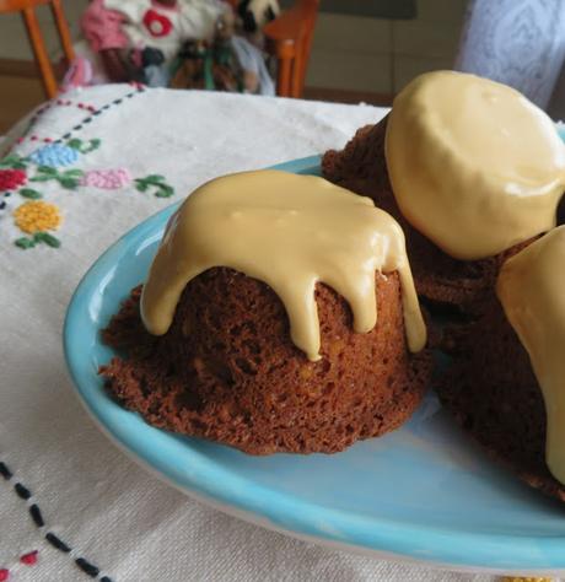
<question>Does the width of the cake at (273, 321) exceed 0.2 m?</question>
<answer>nope</answer>
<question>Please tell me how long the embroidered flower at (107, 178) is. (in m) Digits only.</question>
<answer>0.020</answer>
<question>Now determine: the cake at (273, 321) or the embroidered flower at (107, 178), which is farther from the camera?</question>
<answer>embroidered flower</answer>
